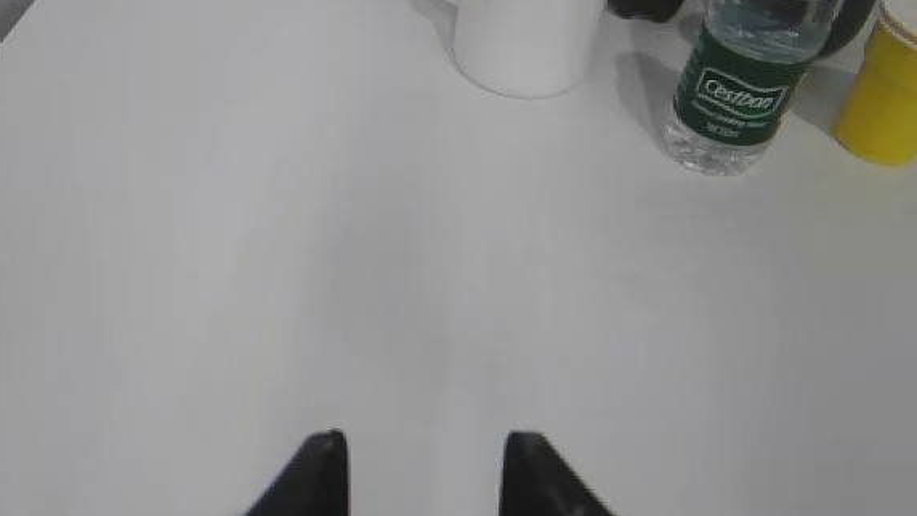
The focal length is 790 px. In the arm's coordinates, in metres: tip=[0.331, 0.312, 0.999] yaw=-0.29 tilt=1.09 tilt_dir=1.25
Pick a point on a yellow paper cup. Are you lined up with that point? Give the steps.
Yellow paper cup: at (876, 127)
Where the gripper would land, going straight down: below the picture
Gap right in the picture: about 0.274 m
Gap up in the picture: about 0.312 m
Picture right, in the arm's axes = (cos(yaw), sin(yaw)) = (cos(-0.29), sin(-0.29)) = (0.958, -0.286)
Picture up, in the arm's axes = (-sin(yaw), cos(yaw)) = (0.286, 0.958)
Move = gap right * picture right + gap up * picture up = 0.274 * (0.958, -0.286) + 0.312 * (0.286, 0.958) = (0.352, 0.221) m
Target = tip + move = (0.331, 0.312) + (0.352, 0.221) = (0.683, 0.533) m
Distance to move = sqrt(0.352^2 + 0.221^2) = 0.416 m
Lined up (within 0.02 m)? 0.416 >= 0.02, so no
